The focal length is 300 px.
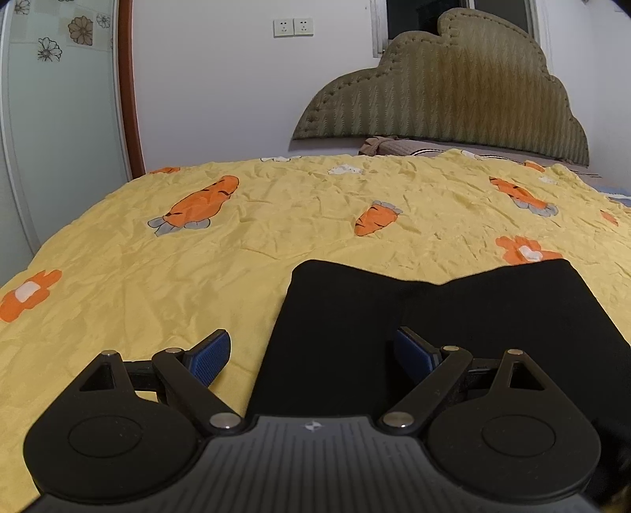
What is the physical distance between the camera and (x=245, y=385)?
0.162 meters

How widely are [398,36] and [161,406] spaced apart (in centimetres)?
150.4

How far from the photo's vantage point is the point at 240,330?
0.200m

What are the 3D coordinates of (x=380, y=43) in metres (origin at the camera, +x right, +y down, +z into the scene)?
(0.313, -1.024, 1.070)

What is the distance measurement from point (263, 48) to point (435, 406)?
1398mm

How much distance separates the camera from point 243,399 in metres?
0.152

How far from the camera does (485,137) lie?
1.288m

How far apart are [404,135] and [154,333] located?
136.8 cm

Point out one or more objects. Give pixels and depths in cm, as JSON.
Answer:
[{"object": "bed", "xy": [276, 221], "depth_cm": 35.8}, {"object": "pants", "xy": [453, 311], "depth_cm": 17.7}]

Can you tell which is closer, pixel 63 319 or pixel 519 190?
pixel 63 319

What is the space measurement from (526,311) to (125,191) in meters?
0.690

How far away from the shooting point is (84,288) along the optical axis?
0.233 metres

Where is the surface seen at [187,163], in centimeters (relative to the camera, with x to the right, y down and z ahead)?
(-59.6, -47.4, 125.4)

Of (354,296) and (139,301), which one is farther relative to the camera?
(139,301)

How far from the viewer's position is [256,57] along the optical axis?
104.9cm

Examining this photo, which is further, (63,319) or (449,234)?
(449,234)

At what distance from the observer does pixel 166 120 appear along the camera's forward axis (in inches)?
44.52

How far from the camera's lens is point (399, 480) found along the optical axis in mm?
42
